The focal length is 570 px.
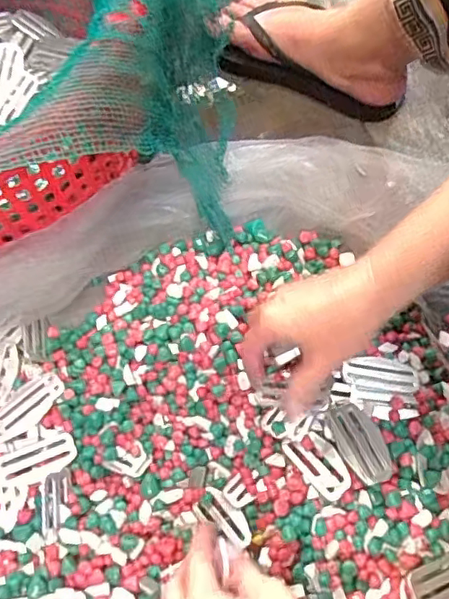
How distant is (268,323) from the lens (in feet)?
1.29

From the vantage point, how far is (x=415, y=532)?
0.39m

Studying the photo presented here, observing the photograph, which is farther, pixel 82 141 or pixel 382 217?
pixel 382 217

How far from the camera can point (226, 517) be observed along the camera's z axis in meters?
0.43

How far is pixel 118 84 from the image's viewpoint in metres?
0.38

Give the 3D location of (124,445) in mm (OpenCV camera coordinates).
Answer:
(-80, 117, 466)

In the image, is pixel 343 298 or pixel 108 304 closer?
pixel 343 298

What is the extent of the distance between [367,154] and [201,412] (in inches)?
10.95

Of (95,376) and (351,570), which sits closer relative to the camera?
(351,570)

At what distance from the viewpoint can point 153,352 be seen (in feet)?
1.58

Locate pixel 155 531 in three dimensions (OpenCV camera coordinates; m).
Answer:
(-0.053, 0.180, 0.451)

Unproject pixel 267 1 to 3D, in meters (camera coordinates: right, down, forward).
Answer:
(0.046, -0.322, 0.604)

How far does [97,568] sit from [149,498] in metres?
0.06

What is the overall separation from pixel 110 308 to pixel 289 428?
0.636 ft

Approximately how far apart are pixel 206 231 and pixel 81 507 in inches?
10.15

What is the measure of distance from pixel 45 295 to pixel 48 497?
0.17m

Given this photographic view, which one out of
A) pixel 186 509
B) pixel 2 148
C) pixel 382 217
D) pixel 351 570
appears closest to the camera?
pixel 2 148

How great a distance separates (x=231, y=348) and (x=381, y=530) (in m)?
0.17

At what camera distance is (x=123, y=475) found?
47.0 cm

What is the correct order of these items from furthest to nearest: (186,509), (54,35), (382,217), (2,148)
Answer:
(54,35) > (382,217) > (186,509) > (2,148)

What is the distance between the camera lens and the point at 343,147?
53.3cm

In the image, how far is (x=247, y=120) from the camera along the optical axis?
58.5 cm

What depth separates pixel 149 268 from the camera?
0.53 metres
